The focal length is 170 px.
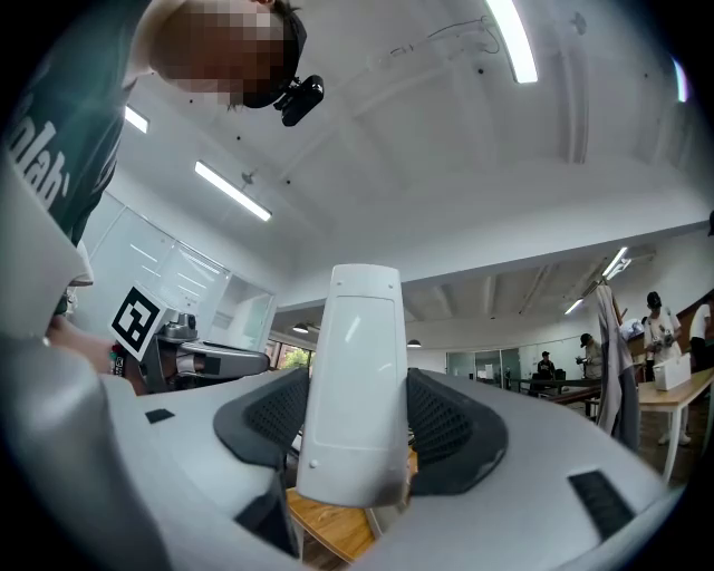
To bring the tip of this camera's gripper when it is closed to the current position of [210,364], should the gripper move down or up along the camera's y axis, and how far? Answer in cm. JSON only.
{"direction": "down", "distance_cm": 2.7}

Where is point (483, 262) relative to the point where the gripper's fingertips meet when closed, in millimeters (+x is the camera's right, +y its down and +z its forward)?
(1175, -274, 1243)

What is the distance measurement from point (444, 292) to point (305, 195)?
4.502 m

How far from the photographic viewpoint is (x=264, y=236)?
3235mm

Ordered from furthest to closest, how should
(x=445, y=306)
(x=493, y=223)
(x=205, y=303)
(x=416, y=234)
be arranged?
(x=445, y=306), (x=205, y=303), (x=416, y=234), (x=493, y=223)

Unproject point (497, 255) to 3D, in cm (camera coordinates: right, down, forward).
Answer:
(128.8, -28.3, 129.1)

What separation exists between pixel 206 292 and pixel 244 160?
227.8cm

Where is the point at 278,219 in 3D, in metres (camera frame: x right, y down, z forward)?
(-1.633, -1.380, 3.129)

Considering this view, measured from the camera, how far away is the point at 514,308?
465.4 centimetres

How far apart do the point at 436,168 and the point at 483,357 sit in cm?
736.2

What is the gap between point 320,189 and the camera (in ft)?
8.437

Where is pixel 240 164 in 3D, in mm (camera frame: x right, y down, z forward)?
(-1964, -2039, 2105)

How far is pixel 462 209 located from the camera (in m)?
1.727

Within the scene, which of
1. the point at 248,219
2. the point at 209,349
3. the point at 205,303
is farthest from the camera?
the point at 248,219

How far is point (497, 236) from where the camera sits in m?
1.351

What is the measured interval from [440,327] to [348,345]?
739.9 centimetres

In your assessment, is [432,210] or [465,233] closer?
[465,233]

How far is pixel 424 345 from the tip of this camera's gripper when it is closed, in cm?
737.5

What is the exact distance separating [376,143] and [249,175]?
1645 mm

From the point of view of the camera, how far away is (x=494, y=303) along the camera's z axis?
15.240 feet

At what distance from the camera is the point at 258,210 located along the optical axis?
6.269 ft

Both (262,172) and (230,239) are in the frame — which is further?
(230,239)

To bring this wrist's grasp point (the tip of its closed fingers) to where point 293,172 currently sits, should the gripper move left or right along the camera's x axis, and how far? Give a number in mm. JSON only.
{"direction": "left", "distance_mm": 1024}

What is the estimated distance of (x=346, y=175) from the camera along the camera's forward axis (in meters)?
2.323

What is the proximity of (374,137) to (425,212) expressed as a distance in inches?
47.71

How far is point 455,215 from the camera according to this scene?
1.743 meters

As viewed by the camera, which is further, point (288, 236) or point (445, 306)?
point (445, 306)
